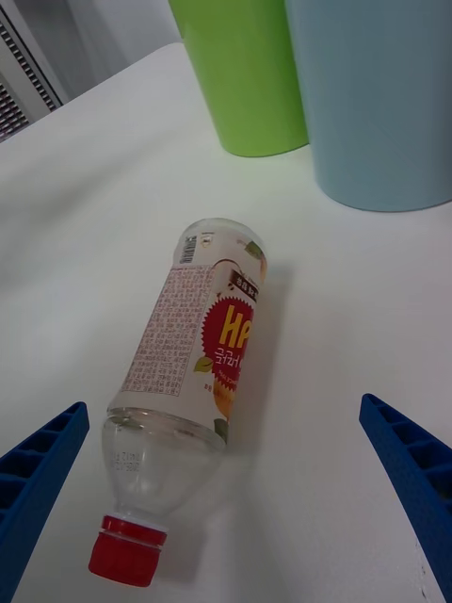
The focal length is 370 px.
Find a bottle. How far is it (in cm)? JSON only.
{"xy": [169, 421], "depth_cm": 18.0}
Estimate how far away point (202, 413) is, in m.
0.187
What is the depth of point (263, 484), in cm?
20.7
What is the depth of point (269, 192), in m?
0.366
